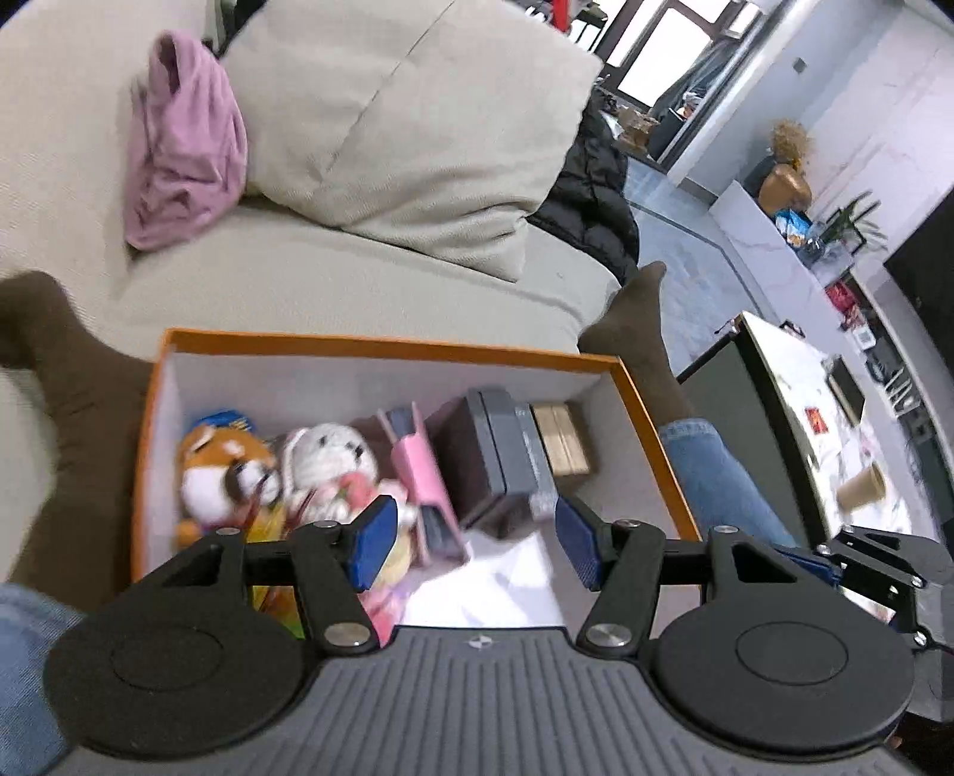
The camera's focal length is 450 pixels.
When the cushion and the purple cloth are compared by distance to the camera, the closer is the purple cloth.
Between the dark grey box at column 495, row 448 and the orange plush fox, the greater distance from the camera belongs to the dark grey box.
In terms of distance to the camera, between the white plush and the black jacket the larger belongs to the black jacket.
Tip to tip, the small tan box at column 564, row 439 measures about 6 centimeters.
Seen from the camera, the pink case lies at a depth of 25 centimeters.
